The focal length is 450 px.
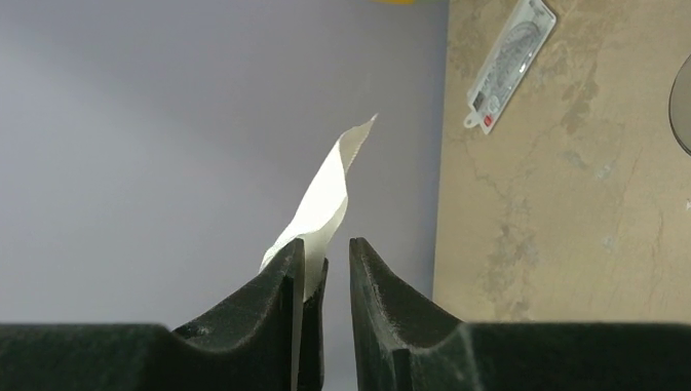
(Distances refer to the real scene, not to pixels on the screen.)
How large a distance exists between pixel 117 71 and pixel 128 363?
27.93 inches

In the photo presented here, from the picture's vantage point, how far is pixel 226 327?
7.5cm

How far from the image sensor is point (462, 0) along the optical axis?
0.687m

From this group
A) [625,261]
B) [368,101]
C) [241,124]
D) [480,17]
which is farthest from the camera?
[368,101]

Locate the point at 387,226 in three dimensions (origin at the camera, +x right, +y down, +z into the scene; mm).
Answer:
(71, 53, 769)

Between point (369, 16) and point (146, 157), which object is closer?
point (146, 157)

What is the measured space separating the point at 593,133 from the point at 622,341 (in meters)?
0.481

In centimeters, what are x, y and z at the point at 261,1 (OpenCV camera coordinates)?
(-12.9, -29.6, 67.8)

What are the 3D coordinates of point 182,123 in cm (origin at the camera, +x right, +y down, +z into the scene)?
(-24.8, -10.9, 66.8)

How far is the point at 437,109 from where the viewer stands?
768mm

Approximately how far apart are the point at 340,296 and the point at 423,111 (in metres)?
0.345

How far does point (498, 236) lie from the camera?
60.0cm

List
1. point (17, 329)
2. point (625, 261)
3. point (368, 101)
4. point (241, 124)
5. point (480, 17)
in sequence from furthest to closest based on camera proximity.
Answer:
1. point (368, 101)
2. point (241, 124)
3. point (480, 17)
4. point (625, 261)
5. point (17, 329)

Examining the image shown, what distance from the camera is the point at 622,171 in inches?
16.57

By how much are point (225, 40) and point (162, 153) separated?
195mm

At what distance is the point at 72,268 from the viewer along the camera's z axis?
651 millimetres

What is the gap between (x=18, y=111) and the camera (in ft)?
2.012

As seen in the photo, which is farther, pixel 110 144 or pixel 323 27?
pixel 323 27

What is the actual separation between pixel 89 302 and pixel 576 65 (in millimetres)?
725

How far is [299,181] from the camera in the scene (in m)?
0.721

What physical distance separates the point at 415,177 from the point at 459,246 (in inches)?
5.81

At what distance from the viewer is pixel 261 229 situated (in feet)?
2.342

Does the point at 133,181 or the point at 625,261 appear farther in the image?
the point at 133,181
